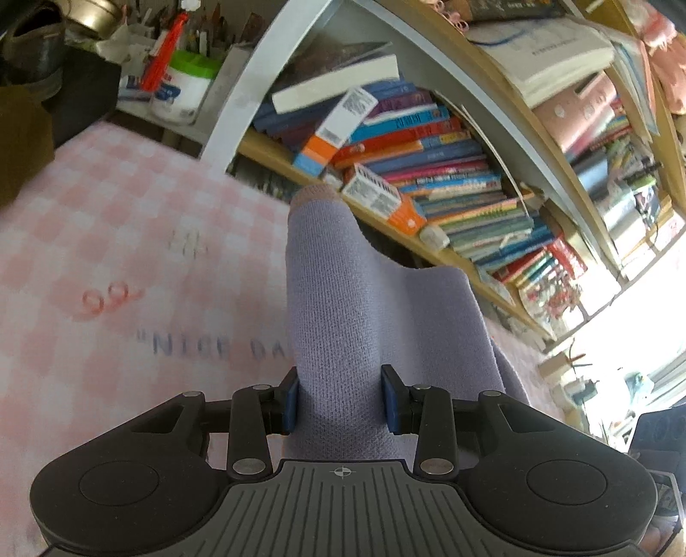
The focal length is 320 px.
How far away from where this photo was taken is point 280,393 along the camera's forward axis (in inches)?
3.71

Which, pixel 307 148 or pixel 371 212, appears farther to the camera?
pixel 371 212

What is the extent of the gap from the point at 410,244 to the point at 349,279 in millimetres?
386

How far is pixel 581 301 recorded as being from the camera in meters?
0.720

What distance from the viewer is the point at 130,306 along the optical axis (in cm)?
20.4

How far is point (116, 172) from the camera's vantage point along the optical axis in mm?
262

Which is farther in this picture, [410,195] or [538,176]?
[538,176]

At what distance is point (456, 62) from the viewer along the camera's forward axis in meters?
0.373

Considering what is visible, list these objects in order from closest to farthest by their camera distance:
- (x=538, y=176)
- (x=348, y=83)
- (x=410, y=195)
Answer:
(x=348, y=83) → (x=410, y=195) → (x=538, y=176)

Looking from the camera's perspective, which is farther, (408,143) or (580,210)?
(580,210)

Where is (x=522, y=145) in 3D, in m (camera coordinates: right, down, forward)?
(0.337, -0.284, 0.488)

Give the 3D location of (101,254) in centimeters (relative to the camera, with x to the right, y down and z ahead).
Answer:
(-20.0, -3.4, 20.7)

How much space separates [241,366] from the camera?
23.7 centimetres

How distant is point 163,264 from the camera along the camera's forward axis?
0.244m

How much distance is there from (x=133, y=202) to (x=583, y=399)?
946 millimetres

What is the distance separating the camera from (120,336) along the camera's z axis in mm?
185

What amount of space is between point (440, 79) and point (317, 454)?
2.135ft

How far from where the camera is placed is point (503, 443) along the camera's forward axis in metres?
0.065

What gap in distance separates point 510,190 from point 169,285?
1.906 ft

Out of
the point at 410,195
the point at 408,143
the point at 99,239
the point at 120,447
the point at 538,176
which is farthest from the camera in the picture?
the point at 538,176

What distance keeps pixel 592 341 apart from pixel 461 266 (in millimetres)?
530

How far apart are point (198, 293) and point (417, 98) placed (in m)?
0.403

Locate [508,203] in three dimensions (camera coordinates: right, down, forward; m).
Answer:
(0.317, -0.179, 0.542)
